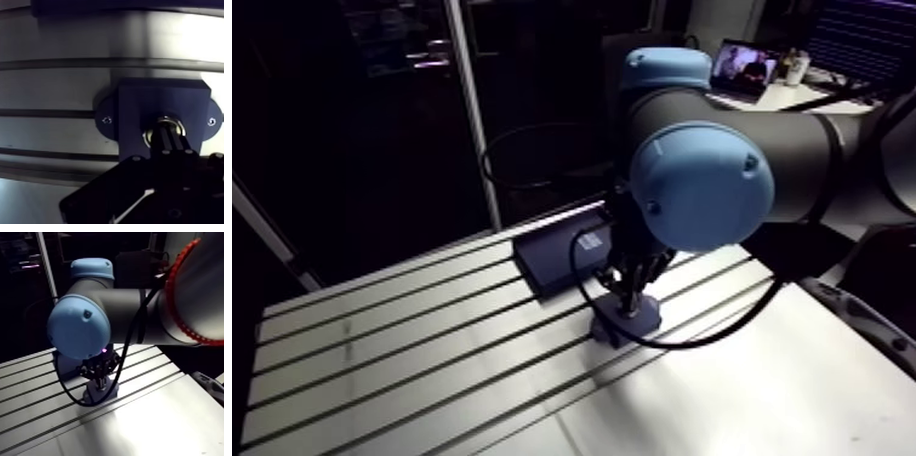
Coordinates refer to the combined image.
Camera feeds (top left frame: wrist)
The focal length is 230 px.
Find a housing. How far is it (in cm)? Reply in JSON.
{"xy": [137, 101], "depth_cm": 18.0}
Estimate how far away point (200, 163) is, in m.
0.119
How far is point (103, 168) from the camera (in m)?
0.243
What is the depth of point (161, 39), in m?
0.181
